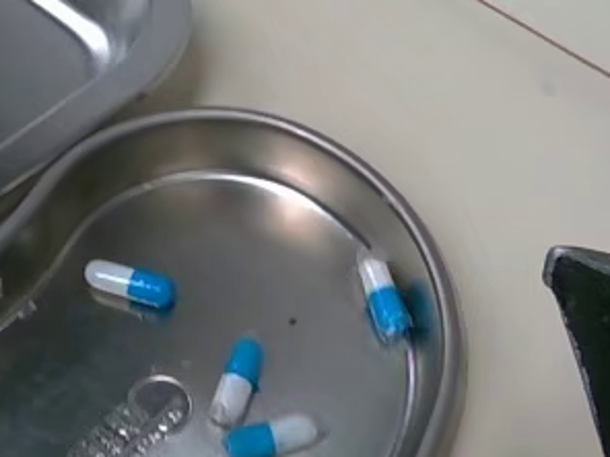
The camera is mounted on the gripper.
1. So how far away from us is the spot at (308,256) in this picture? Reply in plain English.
The spot at (308,256) appears at a camera distance of 20.2 cm.
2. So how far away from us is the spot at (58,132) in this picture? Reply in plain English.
The spot at (58,132) appears at a camera distance of 19.6 cm.
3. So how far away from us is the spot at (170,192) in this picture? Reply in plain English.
The spot at (170,192) appears at a camera distance of 20.6 cm.
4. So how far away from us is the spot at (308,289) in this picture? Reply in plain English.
The spot at (308,289) appears at a camera distance of 19.8 cm.
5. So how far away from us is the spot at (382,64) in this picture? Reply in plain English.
The spot at (382,64) appears at a camera distance of 24.7 cm.
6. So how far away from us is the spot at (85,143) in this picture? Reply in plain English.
The spot at (85,143) appears at a camera distance of 19.5 cm.
